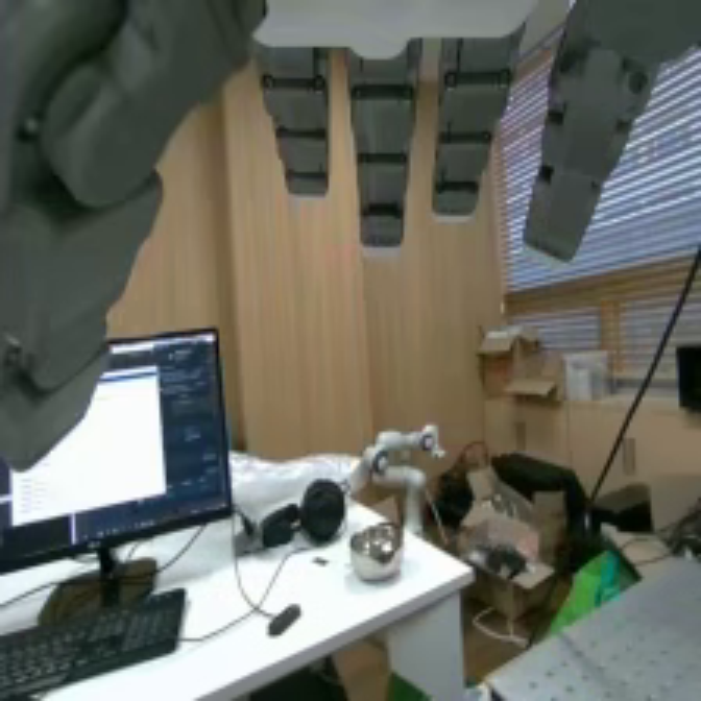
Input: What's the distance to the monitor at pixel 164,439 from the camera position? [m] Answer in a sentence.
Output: The monitor at pixel 164,439 sits 0.93 metres from the camera.
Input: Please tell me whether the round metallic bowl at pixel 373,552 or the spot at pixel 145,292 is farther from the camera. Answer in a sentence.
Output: As for the round metallic bowl at pixel 373,552 and the spot at pixel 145,292, the farther away is the spot at pixel 145,292.
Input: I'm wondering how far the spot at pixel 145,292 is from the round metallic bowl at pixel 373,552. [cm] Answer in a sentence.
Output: The vector from the round metallic bowl at pixel 373,552 to the spot at pixel 145,292 has a length of 211 centimetres.
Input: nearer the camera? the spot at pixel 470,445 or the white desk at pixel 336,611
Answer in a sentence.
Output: Looking at the spot at pixel 470,445 and the white desk at pixel 336,611, the camera sits closer to the white desk at pixel 336,611.
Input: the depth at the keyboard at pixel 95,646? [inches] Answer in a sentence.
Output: Along the camera's viewing axis, the keyboard at pixel 95,646 is 27 inches out.
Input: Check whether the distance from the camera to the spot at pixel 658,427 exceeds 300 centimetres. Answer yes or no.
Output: no
